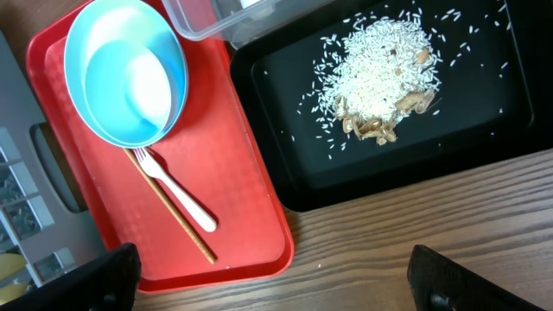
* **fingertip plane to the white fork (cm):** 26.9
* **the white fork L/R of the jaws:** left
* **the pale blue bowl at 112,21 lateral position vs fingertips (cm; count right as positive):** -20.0
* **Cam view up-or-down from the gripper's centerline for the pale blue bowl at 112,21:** up
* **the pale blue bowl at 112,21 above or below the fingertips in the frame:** above
